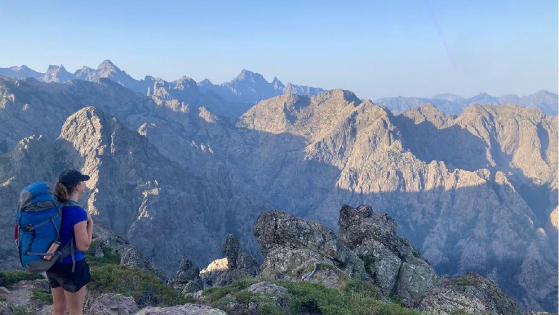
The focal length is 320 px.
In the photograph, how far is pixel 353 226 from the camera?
36656 mm

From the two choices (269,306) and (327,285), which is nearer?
(269,306)

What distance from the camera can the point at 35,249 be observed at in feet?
24.2

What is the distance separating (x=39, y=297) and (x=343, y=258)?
2169 cm

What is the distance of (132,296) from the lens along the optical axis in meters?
14.2

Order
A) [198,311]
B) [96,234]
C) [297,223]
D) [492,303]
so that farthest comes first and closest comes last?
[96,234] → [297,223] → [492,303] → [198,311]

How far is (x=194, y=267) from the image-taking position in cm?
4375

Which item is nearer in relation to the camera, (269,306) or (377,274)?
(269,306)

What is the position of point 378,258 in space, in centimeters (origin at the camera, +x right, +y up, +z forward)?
(927, -946, 2967)

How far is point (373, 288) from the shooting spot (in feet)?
67.0

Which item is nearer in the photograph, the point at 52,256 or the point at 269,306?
the point at 52,256

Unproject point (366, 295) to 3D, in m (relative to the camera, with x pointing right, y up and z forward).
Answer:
(4.54, -7.17, 16.55)

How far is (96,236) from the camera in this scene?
52.8 meters

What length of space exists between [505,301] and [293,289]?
1769 centimetres

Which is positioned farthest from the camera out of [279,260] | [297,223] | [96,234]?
[96,234]

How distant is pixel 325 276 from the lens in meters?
21.6

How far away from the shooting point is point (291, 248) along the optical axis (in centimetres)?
2955

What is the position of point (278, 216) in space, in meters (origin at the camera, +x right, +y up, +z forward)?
(-0.07, -6.21, 33.56)

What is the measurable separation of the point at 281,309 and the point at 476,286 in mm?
17926

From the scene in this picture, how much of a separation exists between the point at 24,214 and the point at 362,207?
35.4 metres

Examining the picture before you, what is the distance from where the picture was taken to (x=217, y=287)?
18344mm

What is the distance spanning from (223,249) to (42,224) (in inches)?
1700

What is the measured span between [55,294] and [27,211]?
8.82 feet
